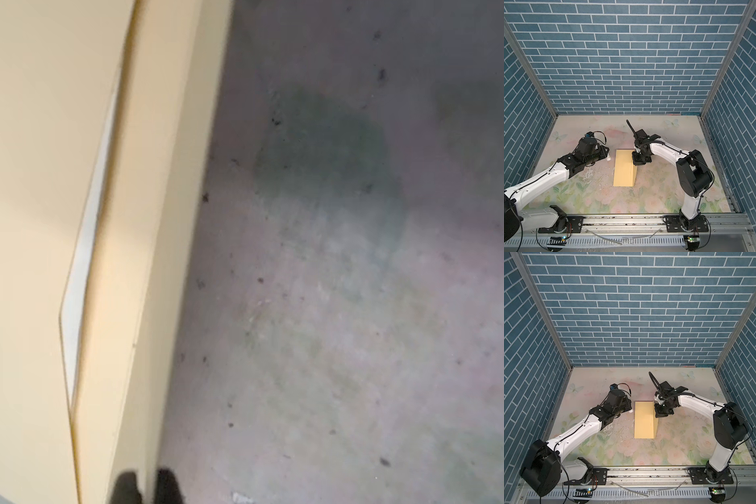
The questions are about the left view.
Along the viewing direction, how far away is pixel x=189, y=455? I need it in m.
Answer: 0.174m
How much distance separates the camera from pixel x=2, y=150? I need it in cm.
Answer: 13.7cm
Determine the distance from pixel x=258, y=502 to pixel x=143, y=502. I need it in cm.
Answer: 9.7cm
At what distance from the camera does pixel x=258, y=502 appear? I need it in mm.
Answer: 176mm
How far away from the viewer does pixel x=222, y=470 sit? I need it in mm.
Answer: 174mm
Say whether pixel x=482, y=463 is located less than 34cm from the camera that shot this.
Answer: Yes
